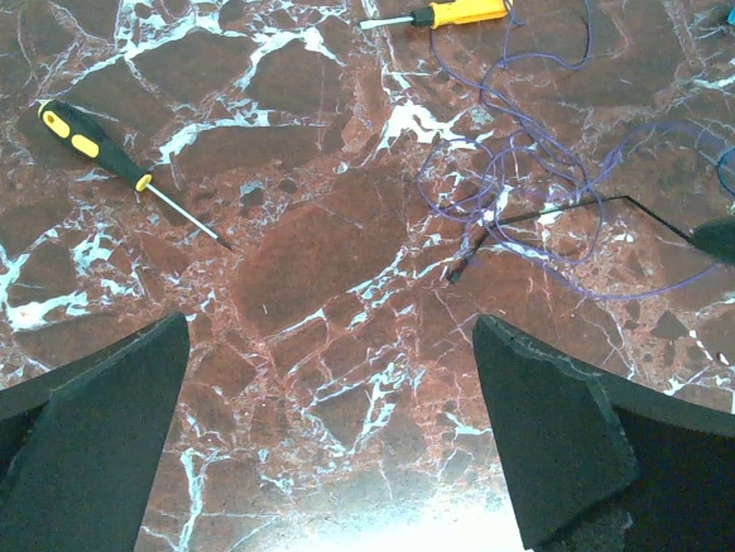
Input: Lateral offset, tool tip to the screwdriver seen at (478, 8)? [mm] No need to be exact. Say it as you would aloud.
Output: Right one hundred twenty-three millimetres.
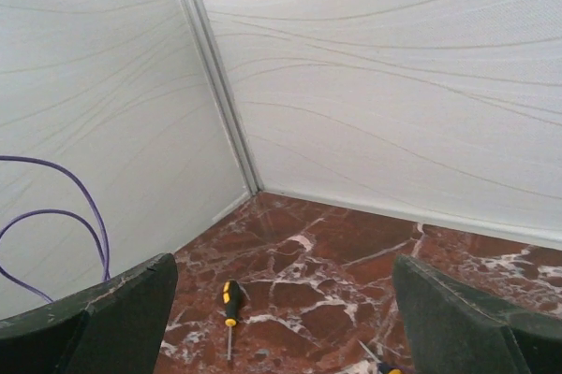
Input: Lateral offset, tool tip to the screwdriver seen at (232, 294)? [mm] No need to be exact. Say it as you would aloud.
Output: Left seventy-six millimetres.
